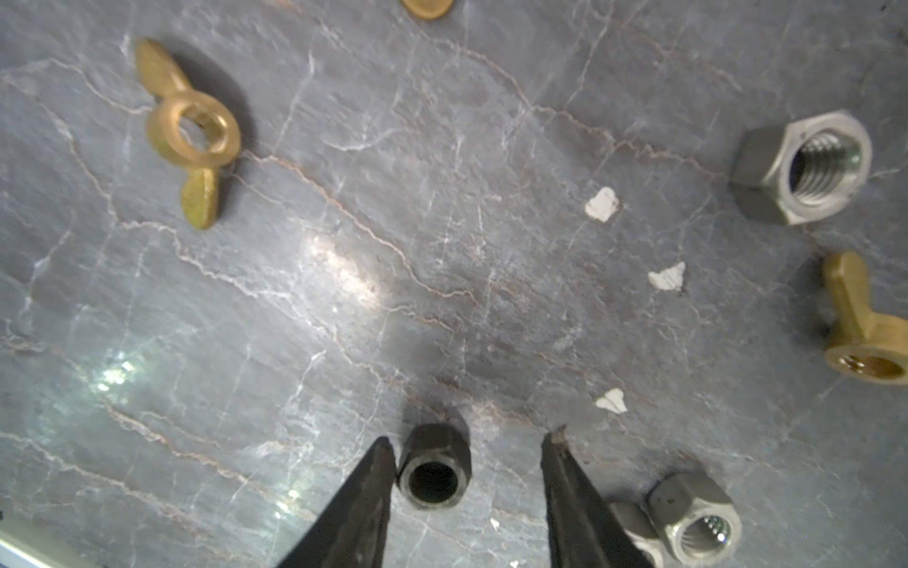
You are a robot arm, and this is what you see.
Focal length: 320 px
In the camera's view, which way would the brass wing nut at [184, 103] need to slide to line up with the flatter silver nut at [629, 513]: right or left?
right
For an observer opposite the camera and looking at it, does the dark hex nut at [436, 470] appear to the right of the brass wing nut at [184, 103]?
no
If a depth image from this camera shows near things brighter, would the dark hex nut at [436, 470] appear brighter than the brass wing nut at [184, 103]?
no
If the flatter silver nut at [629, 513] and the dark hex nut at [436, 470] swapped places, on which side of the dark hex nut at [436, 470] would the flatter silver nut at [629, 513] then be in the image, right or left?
left
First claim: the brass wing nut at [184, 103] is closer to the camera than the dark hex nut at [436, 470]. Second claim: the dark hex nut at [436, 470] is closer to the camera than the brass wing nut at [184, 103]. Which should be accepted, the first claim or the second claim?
the first claim
